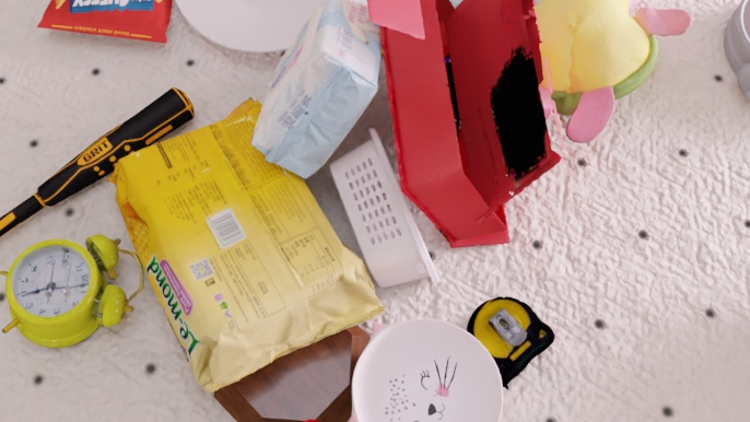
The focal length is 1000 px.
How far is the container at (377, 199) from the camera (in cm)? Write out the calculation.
Edges: (370, 129), (433, 281)
Actual span ≈ 14.0 cm
Span in the image = √((433 − 370)² + (281 − 129)²) = 165 px
Distance from the camera = focal length × actual span ÷ span in the image = 1000 × 14.0 ÷ 165 = 84.8 cm
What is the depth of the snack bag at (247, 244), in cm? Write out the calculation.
Edges: (189, 131), (293, 351)
Actual span ≈ 20.3 cm
Span in the image = √((293 − 189)² + (351 − 131)²) = 243 px
Distance from the camera = focal length × actual span ÷ span in the image = 1000 × 20.3 ÷ 243 = 83.5 cm
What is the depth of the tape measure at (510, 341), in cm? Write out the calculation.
Edges: (477, 307), (529, 363)
Actual span ≈ 6.2 cm
Span in the image = √((529 − 477)² + (363 − 307)²) = 76 px
Distance from the camera = focal length × actual span ÷ span in the image = 1000 × 6.2 ÷ 76 = 81.6 cm
